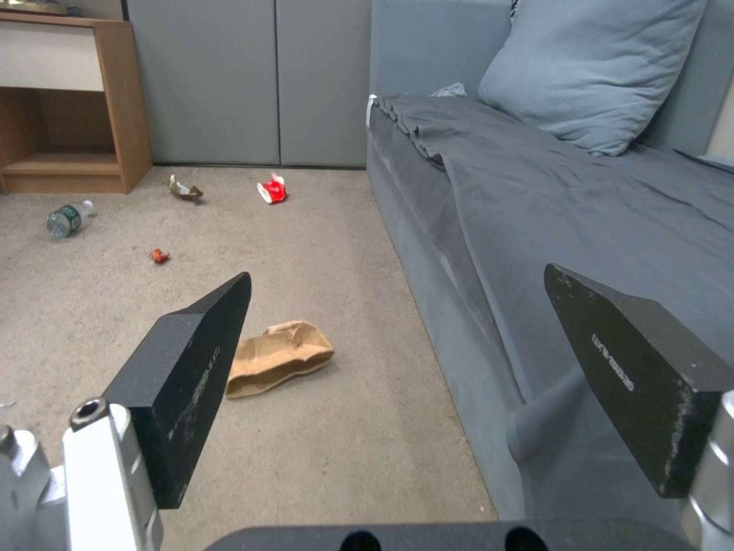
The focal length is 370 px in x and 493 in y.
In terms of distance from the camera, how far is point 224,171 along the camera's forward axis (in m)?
1.557

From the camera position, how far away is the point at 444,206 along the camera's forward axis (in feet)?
2.131

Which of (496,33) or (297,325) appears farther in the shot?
(496,33)

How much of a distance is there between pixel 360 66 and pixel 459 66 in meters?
0.399

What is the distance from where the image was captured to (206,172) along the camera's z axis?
152.9 centimetres

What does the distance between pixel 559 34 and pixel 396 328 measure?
79.7 cm

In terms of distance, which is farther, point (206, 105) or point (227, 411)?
point (206, 105)

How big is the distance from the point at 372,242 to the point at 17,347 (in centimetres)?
86.7

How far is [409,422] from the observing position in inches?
27.56

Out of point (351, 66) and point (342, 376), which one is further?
point (351, 66)

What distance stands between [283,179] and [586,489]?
1.372 m

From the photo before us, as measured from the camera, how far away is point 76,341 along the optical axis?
772mm

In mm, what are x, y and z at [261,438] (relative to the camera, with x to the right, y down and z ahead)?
(-186, 211, 646)

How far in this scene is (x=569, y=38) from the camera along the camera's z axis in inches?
40.41

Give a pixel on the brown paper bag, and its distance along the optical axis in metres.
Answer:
(276,357), 0.744 metres

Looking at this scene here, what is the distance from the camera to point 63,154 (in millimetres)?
1387

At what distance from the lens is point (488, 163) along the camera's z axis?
714 mm

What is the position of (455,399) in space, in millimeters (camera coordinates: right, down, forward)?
(166, 175, 712)
